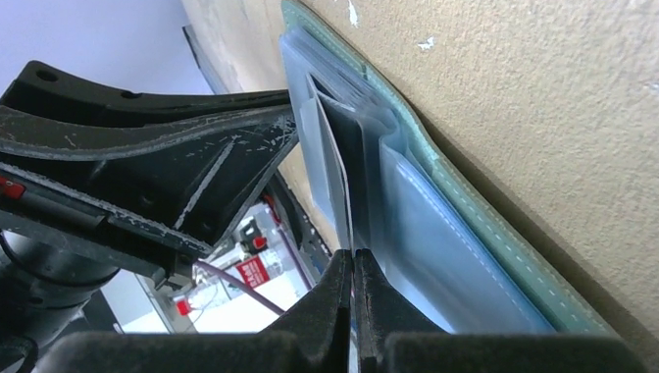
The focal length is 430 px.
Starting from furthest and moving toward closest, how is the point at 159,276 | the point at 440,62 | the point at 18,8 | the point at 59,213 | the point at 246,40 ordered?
the point at 18,8
the point at 246,40
the point at 159,276
the point at 59,213
the point at 440,62

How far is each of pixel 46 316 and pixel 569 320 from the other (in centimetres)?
24.3

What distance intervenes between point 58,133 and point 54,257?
62mm

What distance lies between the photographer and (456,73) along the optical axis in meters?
0.09

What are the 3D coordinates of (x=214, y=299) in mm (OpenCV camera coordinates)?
(-237, 236, 886)

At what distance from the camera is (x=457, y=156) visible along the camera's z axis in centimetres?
10.5

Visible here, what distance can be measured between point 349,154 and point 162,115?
0.333ft

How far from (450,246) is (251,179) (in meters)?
0.12

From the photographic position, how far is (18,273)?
202mm

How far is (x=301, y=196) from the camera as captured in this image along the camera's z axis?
35.9 centimetres

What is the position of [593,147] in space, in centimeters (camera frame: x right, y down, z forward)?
(4.2, -0.6, 6.5)

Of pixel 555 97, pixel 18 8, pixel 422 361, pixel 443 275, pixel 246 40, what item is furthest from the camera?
pixel 18 8

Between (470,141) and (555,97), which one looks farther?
(470,141)

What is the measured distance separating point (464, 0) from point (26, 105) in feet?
0.61

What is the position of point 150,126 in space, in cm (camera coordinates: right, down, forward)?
(-7.5, -2.5, 18.5)

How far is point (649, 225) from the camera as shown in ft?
0.20

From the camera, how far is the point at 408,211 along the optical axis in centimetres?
12.2

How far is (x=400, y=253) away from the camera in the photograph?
14.1cm

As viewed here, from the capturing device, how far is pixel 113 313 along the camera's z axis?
4.163 feet

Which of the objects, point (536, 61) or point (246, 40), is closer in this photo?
point (536, 61)

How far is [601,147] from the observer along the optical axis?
0.06 metres

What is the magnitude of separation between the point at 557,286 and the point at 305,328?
0.05 m

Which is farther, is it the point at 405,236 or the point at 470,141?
the point at 405,236
